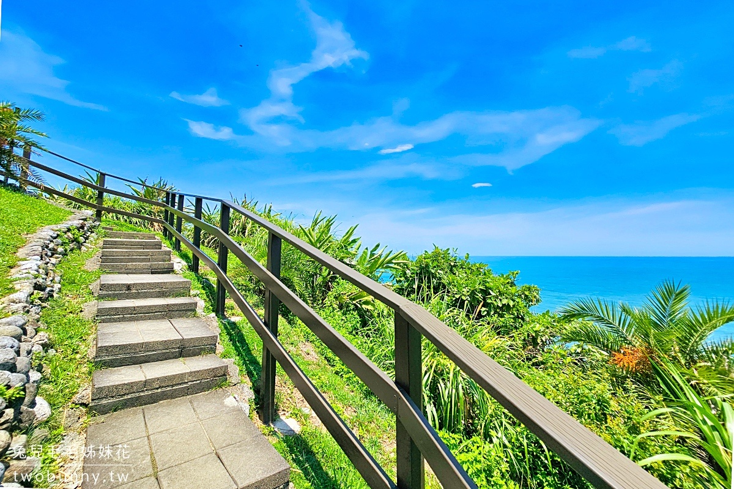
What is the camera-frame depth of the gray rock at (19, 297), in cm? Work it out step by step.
Edge pixels: (4, 298), (29, 298)
Real size across the view ≈ 18.7 cm
Size in pixels = 29 − 4 = 25 px
Focal length ≈ 330 px
Distance = focal length × real size / size in pixels = 330 × 18.7 / 25 = 246.8 cm
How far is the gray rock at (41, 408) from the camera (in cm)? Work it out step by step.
Edge pixels: (38, 396), (38, 423)
Real size across the view ≈ 13.7 cm
Size in pixels = 423 − 396 = 27 px
Distance = focal length × real size / size in pixels = 330 × 13.7 / 27 = 167.4 cm
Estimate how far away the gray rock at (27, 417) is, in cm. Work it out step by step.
Edge pixels: (24, 406), (24, 429)
Real size across the view ≈ 11.2 cm
Size in pixels = 429 − 406 = 23 px
Distance = focal length × real size / size in pixels = 330 × 11.2 / 23 = 160.7 cm
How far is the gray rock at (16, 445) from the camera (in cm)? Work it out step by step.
Edge pixels: (20, 434), (20, 459)
Real size across the view ≈ 10.5 cm
Size in pixels = 459 − 434 = 25 px
Distance = focal length × real size / size in pixels = 330 × 10.5 / 25 = 138.6 cm
